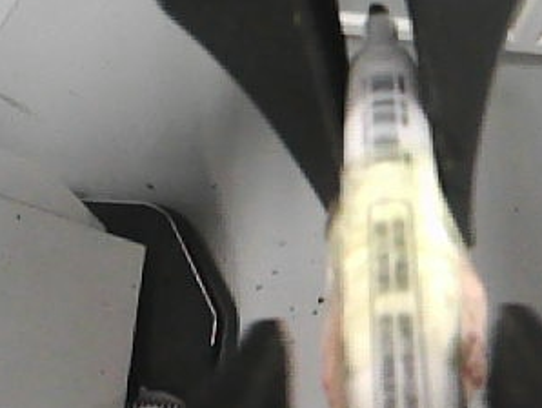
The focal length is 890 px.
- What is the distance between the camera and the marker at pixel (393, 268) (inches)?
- 4.3 in
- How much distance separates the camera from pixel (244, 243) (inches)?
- 45.7 in
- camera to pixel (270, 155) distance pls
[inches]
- 47.2 in
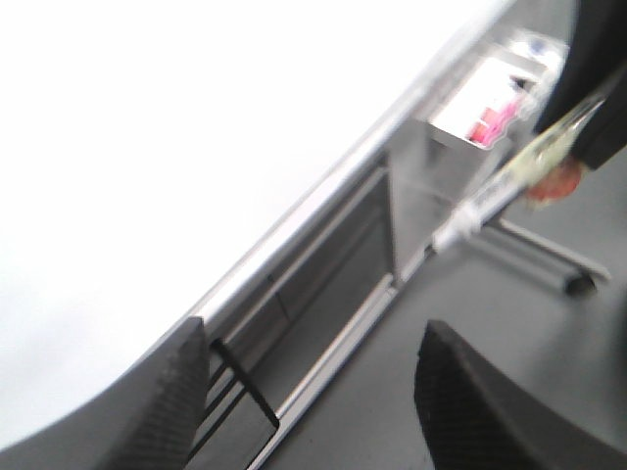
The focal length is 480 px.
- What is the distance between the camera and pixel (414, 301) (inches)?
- 49.4 in
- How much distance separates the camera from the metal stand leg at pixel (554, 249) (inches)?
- 48.4 in
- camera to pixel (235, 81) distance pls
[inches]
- 15.2 in
